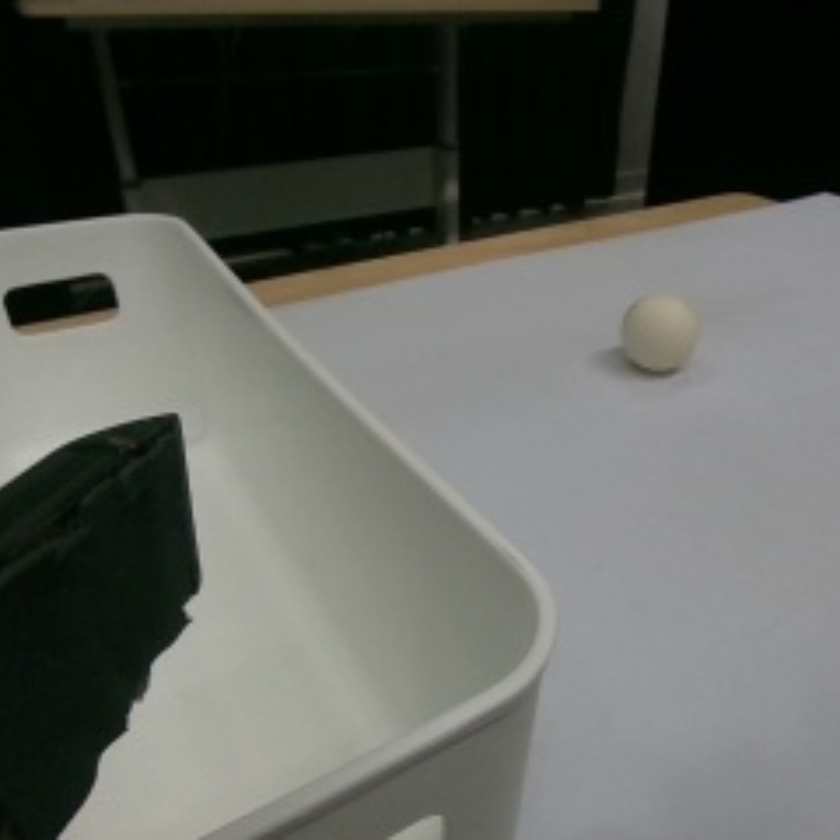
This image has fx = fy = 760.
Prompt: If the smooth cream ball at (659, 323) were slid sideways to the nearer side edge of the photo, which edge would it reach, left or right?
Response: Right.

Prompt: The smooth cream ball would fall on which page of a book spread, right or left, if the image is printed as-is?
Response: Right.

